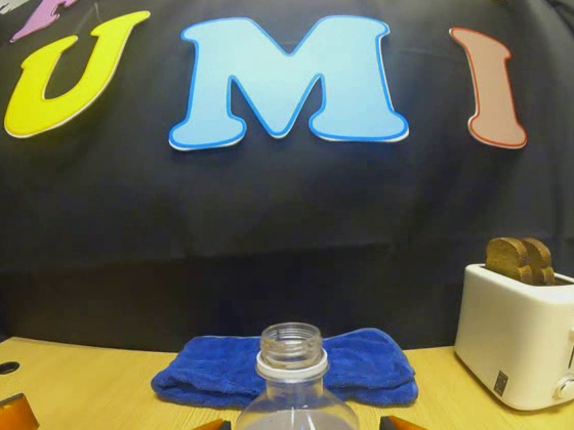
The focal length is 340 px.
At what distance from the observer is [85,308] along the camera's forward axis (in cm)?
47.7

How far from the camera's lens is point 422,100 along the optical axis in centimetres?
48.3

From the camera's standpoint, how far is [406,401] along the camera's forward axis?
293 millimetres

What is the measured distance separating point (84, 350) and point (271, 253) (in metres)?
0.40

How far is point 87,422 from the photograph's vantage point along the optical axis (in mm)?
249

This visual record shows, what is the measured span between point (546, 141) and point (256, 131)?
0.55 meters

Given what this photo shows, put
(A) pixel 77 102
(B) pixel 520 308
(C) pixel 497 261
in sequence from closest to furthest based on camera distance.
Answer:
(B) pixel 520 308 < (C) pixel 497 261 < (A) pixel 77 102

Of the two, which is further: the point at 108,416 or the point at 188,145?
the point at 188,145

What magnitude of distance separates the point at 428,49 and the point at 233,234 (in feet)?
1.69

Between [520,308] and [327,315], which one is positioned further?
[327,315]

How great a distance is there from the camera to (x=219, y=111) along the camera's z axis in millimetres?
471

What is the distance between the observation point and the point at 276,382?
0.11 metres

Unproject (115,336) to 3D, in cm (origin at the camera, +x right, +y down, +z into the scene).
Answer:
(-30.7, 22.2, 47.8)

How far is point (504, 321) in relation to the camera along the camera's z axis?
294 millimetres

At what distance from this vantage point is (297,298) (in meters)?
0.47

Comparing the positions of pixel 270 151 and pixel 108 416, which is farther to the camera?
pixel 270 151

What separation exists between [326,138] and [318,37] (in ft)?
0.76

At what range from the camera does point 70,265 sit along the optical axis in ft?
1.54

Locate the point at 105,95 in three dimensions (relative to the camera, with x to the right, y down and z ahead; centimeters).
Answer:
(-31.5, -25.8, 47.7)

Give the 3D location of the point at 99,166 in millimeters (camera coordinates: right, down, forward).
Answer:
(-302, -106, 469)

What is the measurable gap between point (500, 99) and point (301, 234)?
0.48m

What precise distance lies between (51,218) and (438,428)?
669 mm

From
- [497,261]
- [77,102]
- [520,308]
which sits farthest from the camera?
[77,102]
